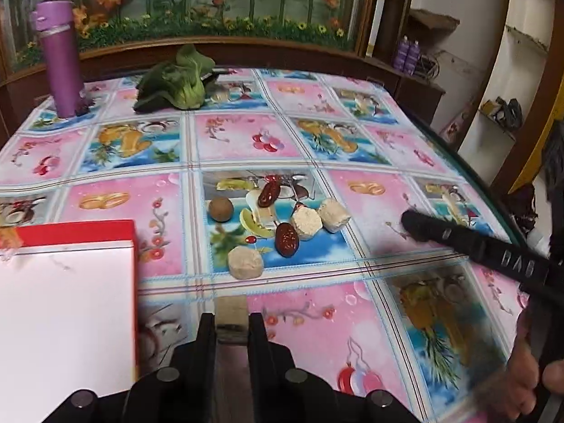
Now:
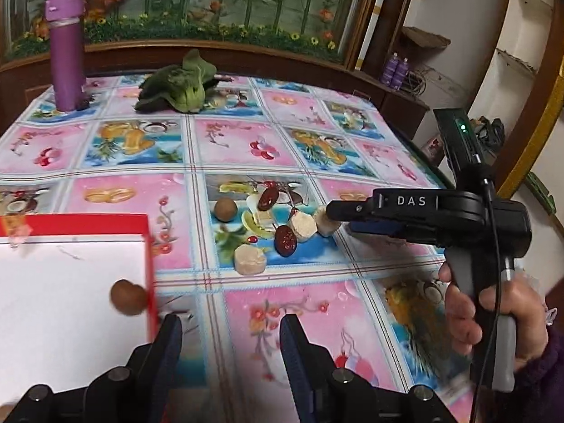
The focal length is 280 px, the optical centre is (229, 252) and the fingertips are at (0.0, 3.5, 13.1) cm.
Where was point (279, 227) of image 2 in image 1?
[280, 224]
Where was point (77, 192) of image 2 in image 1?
[72, 199]
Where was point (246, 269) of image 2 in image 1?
[240, 273]
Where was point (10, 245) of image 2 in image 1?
[6, 257]
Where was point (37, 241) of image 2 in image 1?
[29, 252]
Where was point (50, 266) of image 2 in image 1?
[42, 277]
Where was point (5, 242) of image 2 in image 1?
out of view
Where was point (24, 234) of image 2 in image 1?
[16, 246]
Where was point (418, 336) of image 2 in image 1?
[436, 341]
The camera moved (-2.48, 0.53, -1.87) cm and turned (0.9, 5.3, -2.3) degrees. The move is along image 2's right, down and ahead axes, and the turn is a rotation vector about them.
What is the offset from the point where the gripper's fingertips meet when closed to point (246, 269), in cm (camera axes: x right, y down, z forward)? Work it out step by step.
Match in image 1: (240, 273)
Lens distortion: small
Without the rotation = (240, 273) rotated by (-0.9, -5.3, 2.3) degrees = (213, 277)
Shift in x = 213 - 246 = -33 px
Pixels from centre = 213 - 229 = -16 px
Depth = (focal length * move right - pixels from centre * move ahead) / shift = (280 * (-2.48) - (-16) * (-1.87)) / (-33) = (-694.4 - 29.92) / (-33) = -724.32 / (-33) = 21.9 cm
Right of the camera = (x - centre x) * depth / focal length = (246 - 229) * 21.9 / 280 = 1.3 cm
Down from the camera = (y - centre y) * depth / focal length = (269 - 252) * 21.9 / 280 = 1.3 cm
Offset = (right, down, depth) - fingertips = (1.3, 1.3, 21.9) - (0.0, 3.5, 13.1) = (1.3, -2.2, 8.8) cm
If I closed now, would that point be between the fingertips? no
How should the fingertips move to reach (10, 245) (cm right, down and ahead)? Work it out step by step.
Match in image 1: (6, 257)
Lens distortion: too large to triangulate
Estimated depth ~ 19.5 cm
Right of the camera ~ -19.6 cm
Down from the camera ~ -0.7 cm
Offset = (right, down, depth) - fingertips = (-19.6, -0.7, 19.5) - (0.0, 3.5, 13.1) = (-19.6, -4.2, 6.4) cm
If I closed now, would that point be between the fingertips? no
